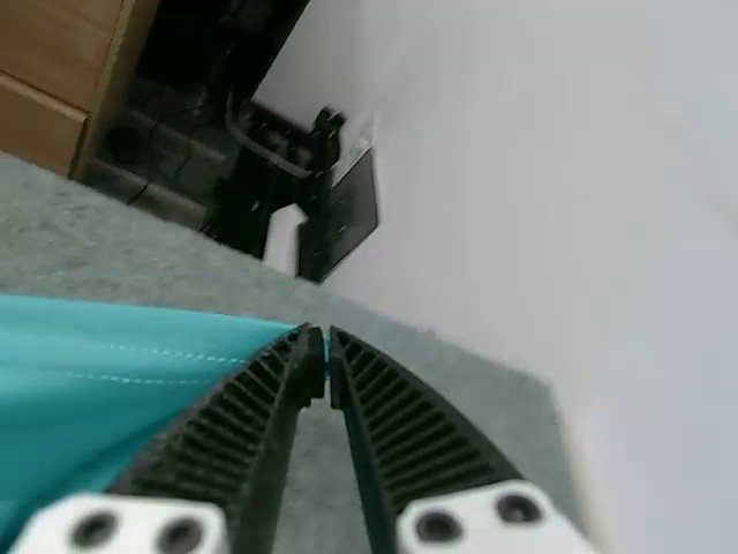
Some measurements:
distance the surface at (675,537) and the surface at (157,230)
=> 48.5 cm.
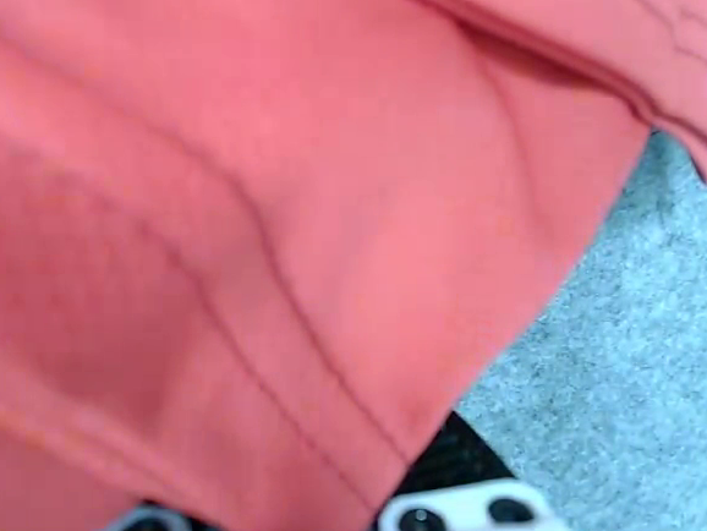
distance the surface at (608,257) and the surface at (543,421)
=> 4.8 cm.
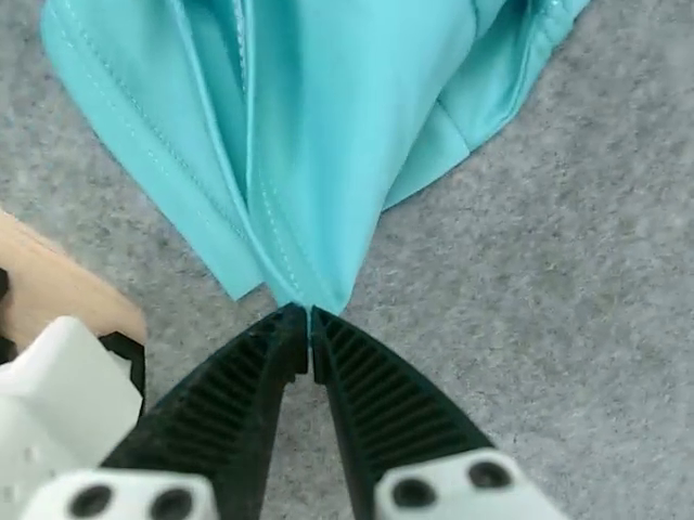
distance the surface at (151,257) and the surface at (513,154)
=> 14.1 cm.
